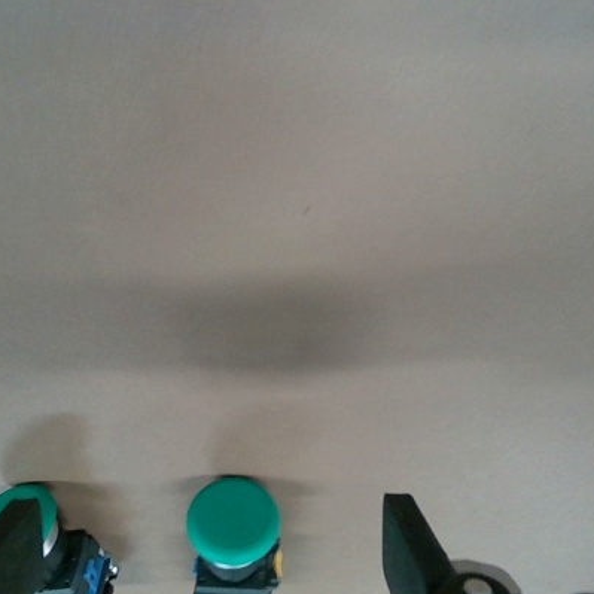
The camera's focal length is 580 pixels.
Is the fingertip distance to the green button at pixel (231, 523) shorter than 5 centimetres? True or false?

false

